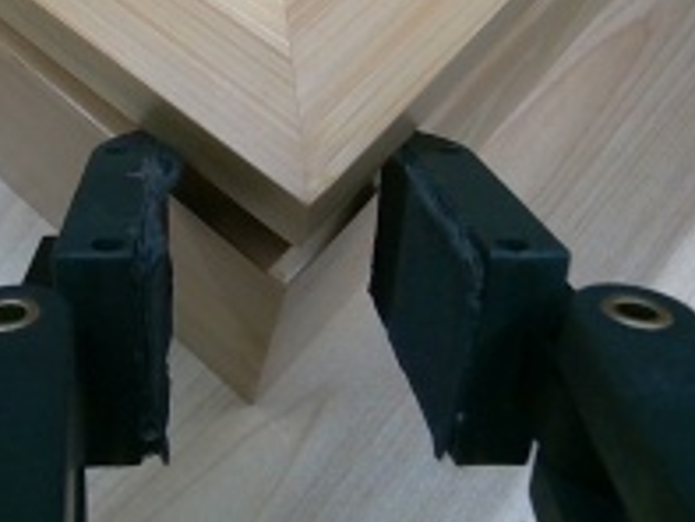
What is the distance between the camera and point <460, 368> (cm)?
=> 8.5 centimeters
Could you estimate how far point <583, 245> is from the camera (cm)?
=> 19.5 centimeters
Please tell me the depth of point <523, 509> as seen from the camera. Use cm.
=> 16.9 centimeters
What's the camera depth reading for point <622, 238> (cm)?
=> 19.8 centimeters
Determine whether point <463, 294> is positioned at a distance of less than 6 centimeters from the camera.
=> no
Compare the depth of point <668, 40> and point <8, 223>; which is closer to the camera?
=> point <8, 223>
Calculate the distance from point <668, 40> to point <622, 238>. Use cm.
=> 6.6 centimeters
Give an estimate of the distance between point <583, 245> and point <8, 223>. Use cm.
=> 13.8 centimeters
